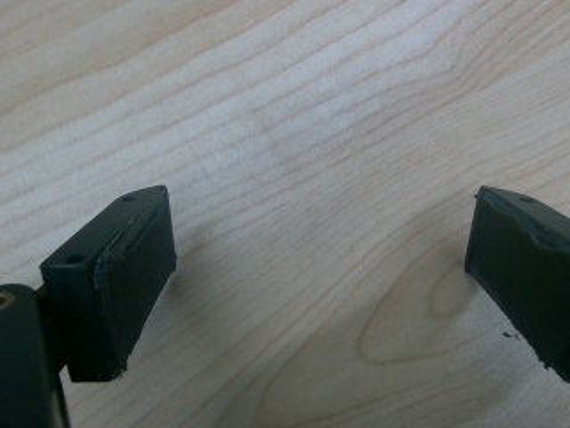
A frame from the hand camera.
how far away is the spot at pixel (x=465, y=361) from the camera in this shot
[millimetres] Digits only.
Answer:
98
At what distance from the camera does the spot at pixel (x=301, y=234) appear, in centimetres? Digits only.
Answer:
10.8
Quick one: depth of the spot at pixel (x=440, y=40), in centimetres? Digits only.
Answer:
12.0
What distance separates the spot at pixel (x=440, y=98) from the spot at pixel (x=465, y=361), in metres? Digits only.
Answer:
0.075
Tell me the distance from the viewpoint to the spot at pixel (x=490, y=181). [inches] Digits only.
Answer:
4.3
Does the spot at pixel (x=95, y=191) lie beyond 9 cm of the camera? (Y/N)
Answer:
Y
